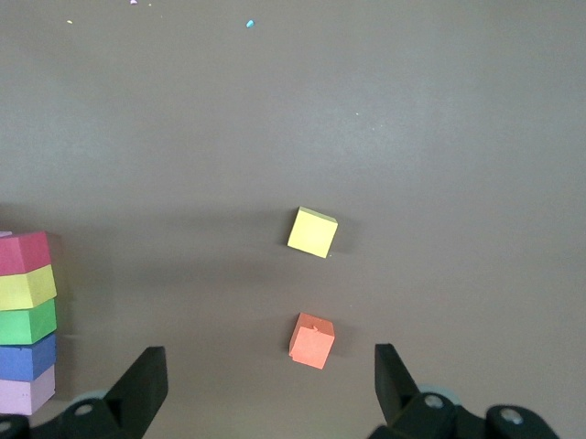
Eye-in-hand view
From the viewpoint of this photo, the orange cube at (312, 340) is 57.1 cm away.
The left/right displacement of the orange cube at (312, 340) relative to the tool tip is 4.3 cm to the right.
In the tool frame, the stray yellow cube at (314, 229) is offset from the fingertips by 4.4 cm to the right, 0.3 cm up and 38.2 cm forward.
